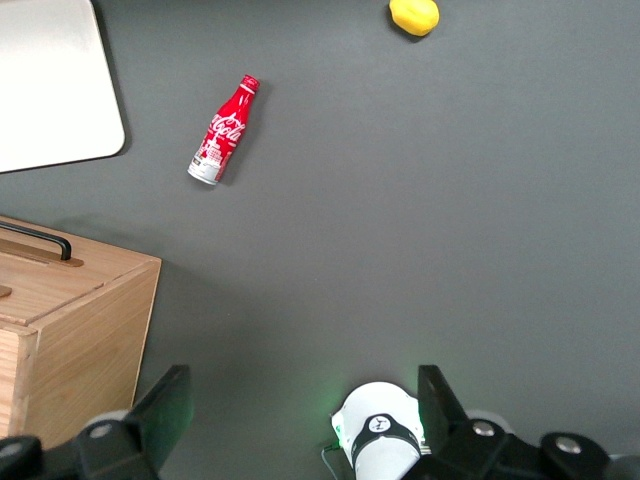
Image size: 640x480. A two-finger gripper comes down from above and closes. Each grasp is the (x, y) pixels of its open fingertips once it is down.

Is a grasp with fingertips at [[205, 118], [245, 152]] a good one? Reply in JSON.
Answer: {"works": true}

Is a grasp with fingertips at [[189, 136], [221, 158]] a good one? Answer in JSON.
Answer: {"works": false, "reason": "finger_hits_object"}

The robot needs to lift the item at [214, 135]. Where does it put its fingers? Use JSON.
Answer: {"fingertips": [[210, 119], [247, 140]]}

